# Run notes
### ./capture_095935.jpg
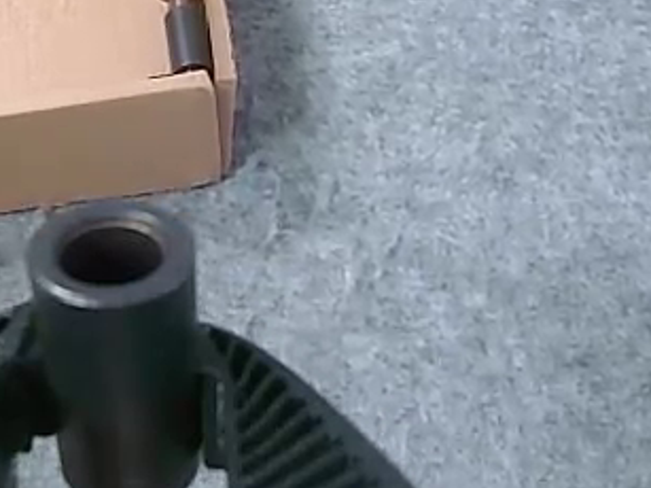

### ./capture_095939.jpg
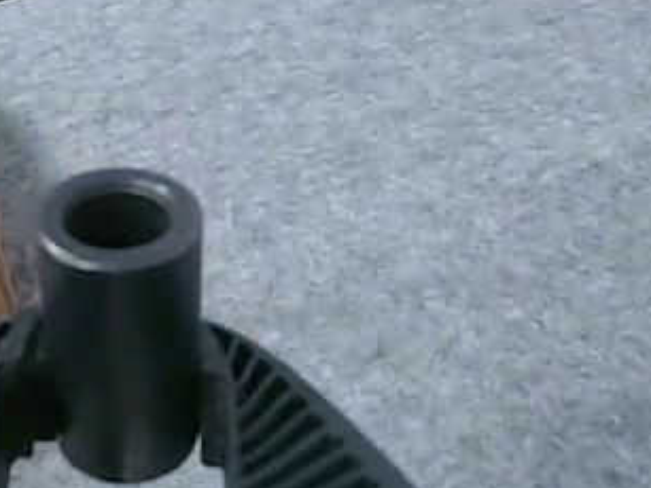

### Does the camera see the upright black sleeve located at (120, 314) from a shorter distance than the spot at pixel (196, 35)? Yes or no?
Yes

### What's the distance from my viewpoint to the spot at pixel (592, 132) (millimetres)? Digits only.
440

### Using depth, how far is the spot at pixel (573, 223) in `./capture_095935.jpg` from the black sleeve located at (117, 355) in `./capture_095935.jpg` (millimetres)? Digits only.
293

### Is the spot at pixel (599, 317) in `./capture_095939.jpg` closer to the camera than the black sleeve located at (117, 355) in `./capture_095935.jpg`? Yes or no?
No

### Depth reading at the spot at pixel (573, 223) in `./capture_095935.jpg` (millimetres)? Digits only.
381

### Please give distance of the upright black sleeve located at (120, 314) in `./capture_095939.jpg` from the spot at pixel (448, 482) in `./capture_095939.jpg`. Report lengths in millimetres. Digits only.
238

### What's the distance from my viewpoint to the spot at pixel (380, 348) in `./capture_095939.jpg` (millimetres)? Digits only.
369

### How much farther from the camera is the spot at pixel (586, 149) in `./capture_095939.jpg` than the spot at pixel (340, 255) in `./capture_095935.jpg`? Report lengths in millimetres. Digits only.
62

